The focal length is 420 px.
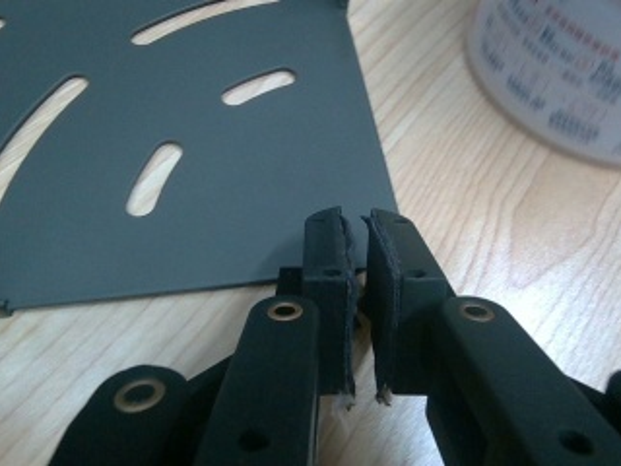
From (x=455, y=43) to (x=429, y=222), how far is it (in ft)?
0.257

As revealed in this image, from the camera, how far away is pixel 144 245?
0.110 meters

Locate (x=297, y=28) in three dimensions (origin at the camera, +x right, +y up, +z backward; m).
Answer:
(-0.005, 0.073, -0.150)

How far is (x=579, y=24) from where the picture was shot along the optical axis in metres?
0.108

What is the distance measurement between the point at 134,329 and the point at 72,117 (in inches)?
2.73

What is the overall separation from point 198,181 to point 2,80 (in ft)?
0.236

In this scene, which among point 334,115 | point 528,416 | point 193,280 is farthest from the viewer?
point 334,115

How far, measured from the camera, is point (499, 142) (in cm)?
13.7

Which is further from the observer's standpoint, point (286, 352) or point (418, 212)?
point (418, 212)

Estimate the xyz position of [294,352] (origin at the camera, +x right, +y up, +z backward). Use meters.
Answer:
(-0.002, -0.017, -0.061)

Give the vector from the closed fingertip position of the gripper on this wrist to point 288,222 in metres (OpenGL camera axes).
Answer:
(-0.017, 0.010, -0.003)

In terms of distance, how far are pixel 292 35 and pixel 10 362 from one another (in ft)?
0.419

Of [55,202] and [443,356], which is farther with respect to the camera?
[55,202]

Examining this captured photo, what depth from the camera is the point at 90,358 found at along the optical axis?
0.323 ft

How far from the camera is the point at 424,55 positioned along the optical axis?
0.499 feet

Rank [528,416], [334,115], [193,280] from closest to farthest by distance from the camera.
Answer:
[528,416] < [193,280] < [334,115]

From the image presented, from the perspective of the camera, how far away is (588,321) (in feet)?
0.368

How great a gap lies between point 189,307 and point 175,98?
0.068 m

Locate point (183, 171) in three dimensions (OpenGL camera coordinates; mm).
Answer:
(-36, 17, -121)

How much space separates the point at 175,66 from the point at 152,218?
0.184 feet

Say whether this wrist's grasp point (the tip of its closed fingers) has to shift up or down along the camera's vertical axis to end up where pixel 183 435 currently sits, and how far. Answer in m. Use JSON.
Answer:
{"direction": "down", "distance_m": 0.019}

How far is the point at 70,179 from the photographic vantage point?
11.7cm

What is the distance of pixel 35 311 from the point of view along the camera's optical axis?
102 mm

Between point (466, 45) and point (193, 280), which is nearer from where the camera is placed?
point (193, 280)

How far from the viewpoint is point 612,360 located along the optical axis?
10.8 cm

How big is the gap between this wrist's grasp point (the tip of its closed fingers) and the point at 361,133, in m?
0.043

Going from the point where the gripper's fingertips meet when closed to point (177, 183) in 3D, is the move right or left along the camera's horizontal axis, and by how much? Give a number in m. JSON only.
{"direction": "left", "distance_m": 0.049}
